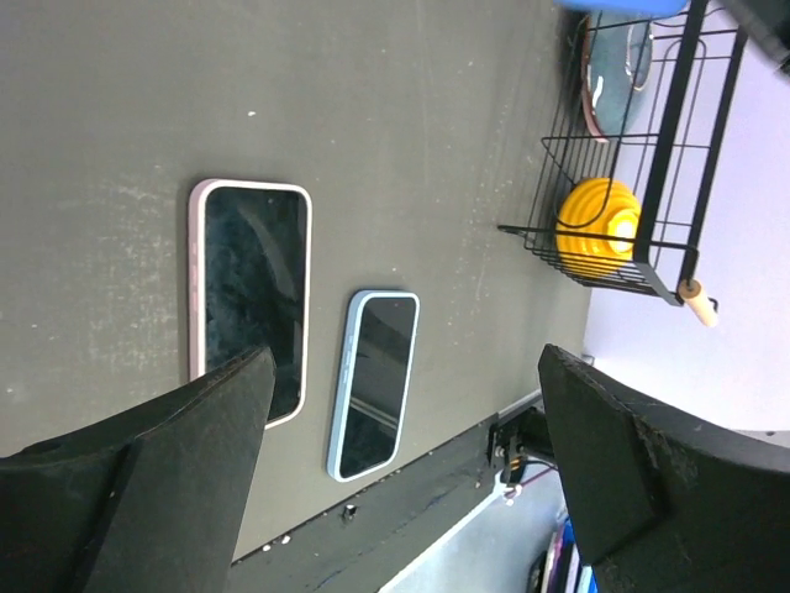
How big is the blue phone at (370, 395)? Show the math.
Physical size ≈ 15.3 cm
Endpoints: (359, 476), (386, 290)
Size in pixels = sqrt((386 - 359)^2 + (476 - 290)^2) = 188 px
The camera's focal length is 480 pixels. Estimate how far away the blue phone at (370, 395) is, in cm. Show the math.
Depth = focal length * physical size / size in pixels = 480 * 15.3 / 188 = 39.1 cm
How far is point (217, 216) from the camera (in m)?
0.251
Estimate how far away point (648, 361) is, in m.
0.853
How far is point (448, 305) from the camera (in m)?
0.473
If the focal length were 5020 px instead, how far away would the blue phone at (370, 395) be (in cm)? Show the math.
Depth = focal length * physical size / size in pixels = 5020 * 15.3 / 188 = 408.5 cm
